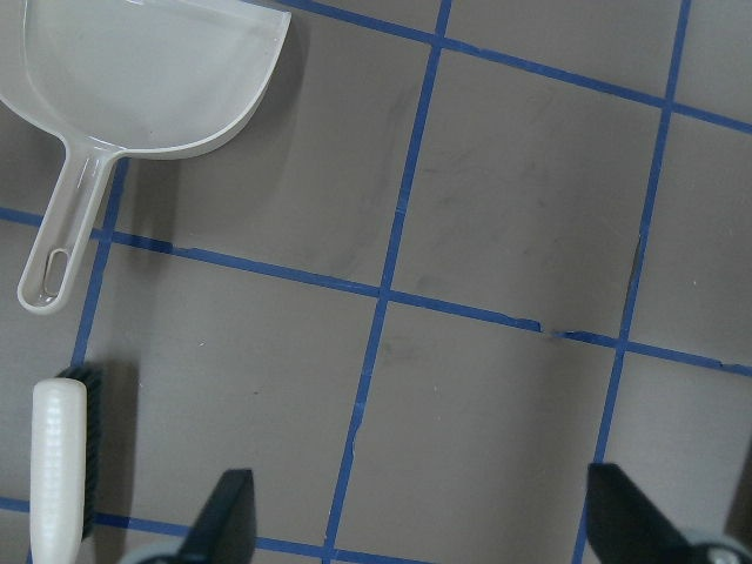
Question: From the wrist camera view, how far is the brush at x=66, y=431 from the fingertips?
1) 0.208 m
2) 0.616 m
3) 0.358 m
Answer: 3

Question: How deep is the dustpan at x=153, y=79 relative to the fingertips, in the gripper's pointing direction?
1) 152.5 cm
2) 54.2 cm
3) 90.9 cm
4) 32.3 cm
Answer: 4

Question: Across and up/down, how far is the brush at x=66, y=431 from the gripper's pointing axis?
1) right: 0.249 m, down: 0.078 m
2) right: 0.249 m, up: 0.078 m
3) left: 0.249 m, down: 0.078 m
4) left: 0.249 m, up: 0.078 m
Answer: 3

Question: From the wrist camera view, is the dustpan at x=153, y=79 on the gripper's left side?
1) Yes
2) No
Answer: 1

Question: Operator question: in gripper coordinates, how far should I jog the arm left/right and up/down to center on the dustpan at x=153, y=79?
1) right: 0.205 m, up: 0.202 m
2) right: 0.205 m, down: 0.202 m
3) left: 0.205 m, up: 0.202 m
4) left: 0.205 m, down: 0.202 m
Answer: 3

